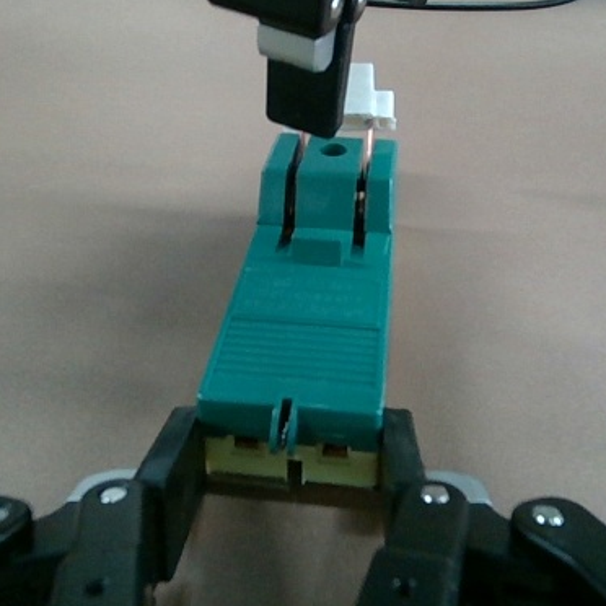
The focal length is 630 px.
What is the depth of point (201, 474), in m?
0.157
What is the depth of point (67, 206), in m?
0.263
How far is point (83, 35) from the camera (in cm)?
44.8
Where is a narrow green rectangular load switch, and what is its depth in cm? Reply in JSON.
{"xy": [292, 391], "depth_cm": 14.6}
